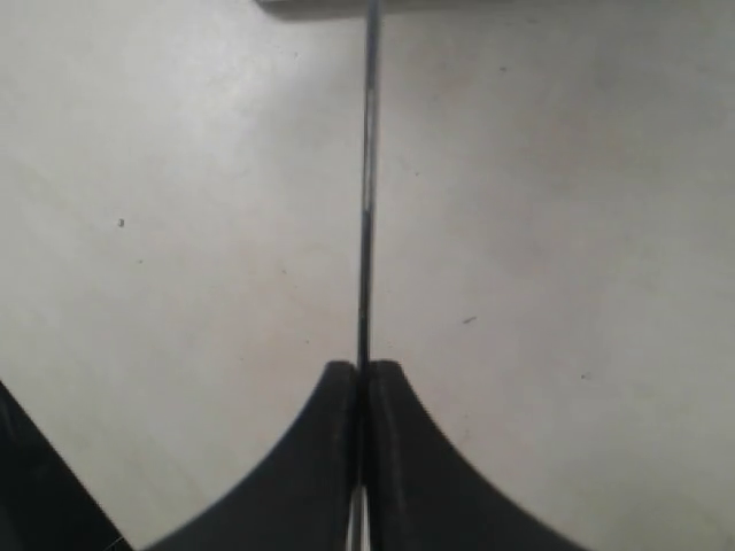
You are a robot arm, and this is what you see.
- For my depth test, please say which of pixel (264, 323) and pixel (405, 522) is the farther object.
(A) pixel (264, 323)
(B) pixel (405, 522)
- A
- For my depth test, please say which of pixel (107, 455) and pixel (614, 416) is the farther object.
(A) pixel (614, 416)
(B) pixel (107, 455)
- B
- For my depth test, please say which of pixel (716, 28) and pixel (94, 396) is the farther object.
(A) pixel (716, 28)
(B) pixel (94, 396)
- B
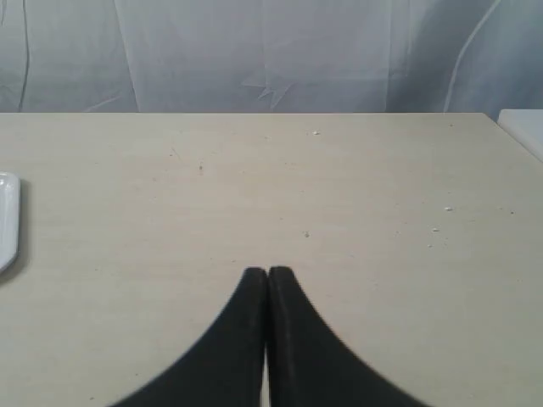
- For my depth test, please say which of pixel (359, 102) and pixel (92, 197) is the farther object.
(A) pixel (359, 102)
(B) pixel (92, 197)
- A
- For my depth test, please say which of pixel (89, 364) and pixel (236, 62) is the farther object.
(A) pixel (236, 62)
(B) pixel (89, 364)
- A
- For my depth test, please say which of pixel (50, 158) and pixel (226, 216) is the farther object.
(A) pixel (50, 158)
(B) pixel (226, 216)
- A
